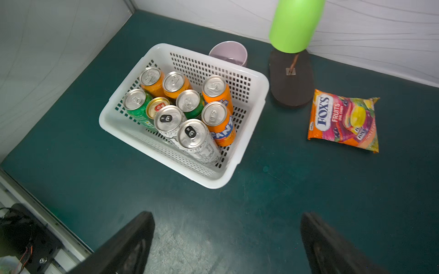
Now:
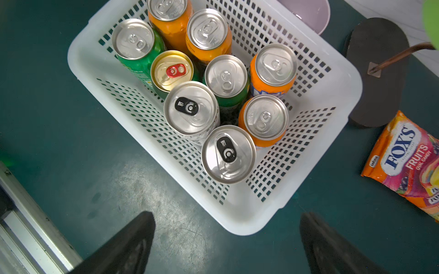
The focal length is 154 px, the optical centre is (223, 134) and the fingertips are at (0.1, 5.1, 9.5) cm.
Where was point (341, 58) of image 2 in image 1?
[252, 71]
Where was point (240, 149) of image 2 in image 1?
[197, 130]
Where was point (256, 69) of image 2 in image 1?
[204, 92]
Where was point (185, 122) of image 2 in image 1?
[166, 126]
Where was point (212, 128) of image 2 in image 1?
[183, 126]
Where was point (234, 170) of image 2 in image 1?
[196, 140]
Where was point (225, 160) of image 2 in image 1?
[190, 137]
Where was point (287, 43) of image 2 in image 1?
[223, 74]
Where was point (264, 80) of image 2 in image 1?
[210, 95]
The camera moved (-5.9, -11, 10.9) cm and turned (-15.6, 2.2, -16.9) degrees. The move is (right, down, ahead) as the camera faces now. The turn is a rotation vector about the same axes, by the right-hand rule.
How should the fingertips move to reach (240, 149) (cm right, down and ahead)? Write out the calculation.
Same point in image 1: (197, 130)
Lens distortion: small
Without the rotation = (197, 130) rotated by (15.6, -2.2, 16.9) degrees = (198, 78)
Parallax in y = 78 - 149 = -71 px
Pixels from centre = 78 - 134 = -56 px
Depth = (focal length * move down - pixels from centre * move ahead) / parallax = (154 * (-11) - (-56) * 10.9) / (-71) = (-1694 - (-610.4)) / (-71) = -1083.6 / (-71) = 15.3 cm
Right of the camera = (x - centre x) * depth / focal length = (240 - 223) * 15.3 / 154 = 1.7 cm
Down from the camera = (y - centre y) * depth / focal length = (149 - 134) * 15.3 / 154 = 1.5 cm
From the fingertips = (right, down, depth) - fingertips = (1.7, 1.5, 15.3) - (0.1, 5.1, 9.5) = (1.6, -3.6, 5.8) cm
Between the fingers? no
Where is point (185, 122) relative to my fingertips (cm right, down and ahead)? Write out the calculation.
Same point in image 1: (166, 126)
Lens distortion: small
Without the rotation = (166, 126) rotated by (15.6, -2.2, 16.9) degrees = (167, 63)
Parallax in y = 63 - 122 = -59 px
Pixels from centre = 63 - 134 = -71 px
Depth = (focal length * move down - pixels from centre * move ahead) / parallax = (154 * (-11) - (-71) * 10.9) / (-59) = (-1694 - (-773.9)) / (-59) = -920.1 / (-59) = 15.6 cm
Right of the camera = (x - centre x) * depth / focal length = (185 - 223) * 15.6 / 154 = -3.8 cm
Down from the camera = (y - centre y) * depth / focal length = (122 - 134) * 15.6 / 154 = -1.2 cm
From the fingertips = (right, down, depth) - fingertips = (-3.8, -1.2, 15.6) - (0.1, 5.1, 9.5) = (-3.9, -6.3, 6.1) cm
Between the fingers? no
